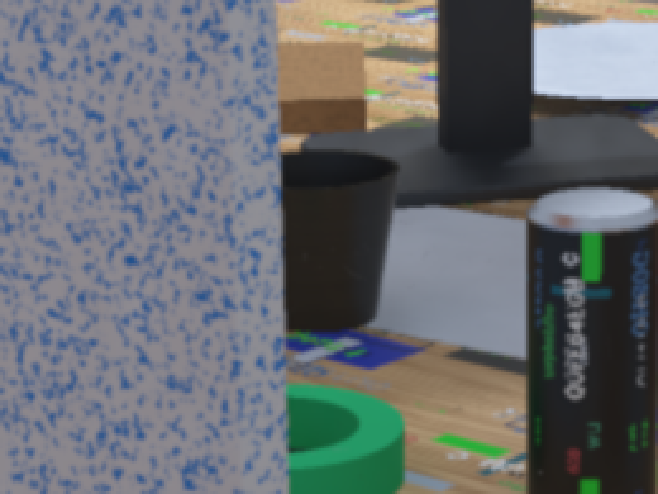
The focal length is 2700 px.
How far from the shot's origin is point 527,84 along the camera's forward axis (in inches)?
66.84

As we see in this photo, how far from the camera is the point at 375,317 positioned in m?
1.395

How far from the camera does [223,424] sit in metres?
0.794

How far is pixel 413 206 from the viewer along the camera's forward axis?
1609mm

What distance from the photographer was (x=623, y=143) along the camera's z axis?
5.620 feet

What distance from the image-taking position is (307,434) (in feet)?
3.953

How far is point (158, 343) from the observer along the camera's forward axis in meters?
0.806
